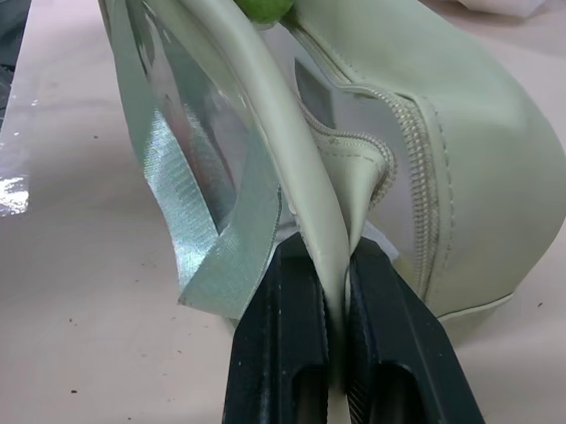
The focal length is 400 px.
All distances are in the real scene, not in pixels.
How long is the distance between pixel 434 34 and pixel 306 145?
0.058m

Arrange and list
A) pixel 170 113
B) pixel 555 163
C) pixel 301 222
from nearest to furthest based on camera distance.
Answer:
pixel 301 222, pixel 555 163, pixel 170 113

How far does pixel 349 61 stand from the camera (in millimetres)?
116

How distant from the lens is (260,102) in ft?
0.277

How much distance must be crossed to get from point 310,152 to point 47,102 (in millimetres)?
345

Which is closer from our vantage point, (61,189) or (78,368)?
(78,368)

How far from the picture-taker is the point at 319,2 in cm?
12.0

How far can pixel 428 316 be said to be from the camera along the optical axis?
65 mm

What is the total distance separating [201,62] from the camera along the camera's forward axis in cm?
12.9

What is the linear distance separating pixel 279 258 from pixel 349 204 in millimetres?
21

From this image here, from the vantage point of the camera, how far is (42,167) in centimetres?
28.7

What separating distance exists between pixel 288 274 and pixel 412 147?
0.042 meters

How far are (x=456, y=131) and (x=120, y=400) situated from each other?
0.600ft

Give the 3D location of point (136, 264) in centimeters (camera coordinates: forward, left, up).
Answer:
(23.0, 8.5, -3.0)

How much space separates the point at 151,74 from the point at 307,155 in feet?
0.422

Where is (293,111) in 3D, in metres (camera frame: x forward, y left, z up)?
(0.084, -0.002, 0.021)

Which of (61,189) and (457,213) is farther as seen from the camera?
(61,189)

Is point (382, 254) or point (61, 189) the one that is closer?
point (382, 254)

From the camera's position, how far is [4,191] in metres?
0.271

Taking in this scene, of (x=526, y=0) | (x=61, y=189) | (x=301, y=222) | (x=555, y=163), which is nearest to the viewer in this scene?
(x=301, y=222)

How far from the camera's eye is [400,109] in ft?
0.292

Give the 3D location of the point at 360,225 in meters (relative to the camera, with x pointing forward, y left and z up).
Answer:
(0.081, -0.016, -0.003)

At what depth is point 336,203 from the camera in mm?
78
